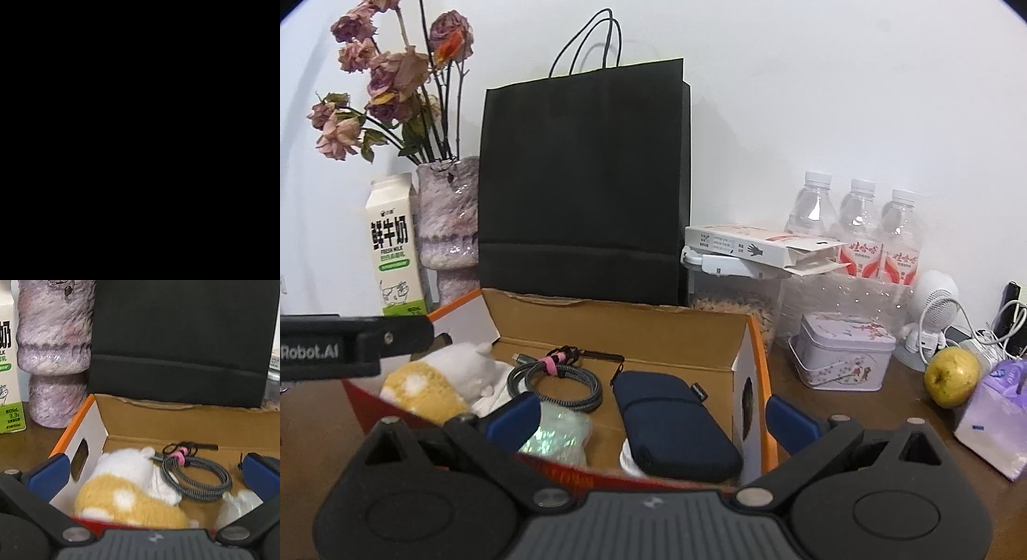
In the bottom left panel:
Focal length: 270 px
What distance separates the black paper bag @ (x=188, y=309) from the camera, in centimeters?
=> 33 cm
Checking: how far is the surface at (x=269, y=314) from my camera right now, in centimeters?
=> 31 cm
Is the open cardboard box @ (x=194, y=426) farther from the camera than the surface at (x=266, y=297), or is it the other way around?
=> the open cardboard box @ (x=194, y=426)
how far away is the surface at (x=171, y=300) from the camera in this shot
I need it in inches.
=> 13 in
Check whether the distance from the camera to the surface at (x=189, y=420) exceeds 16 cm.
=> yes
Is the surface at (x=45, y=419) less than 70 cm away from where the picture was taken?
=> yes
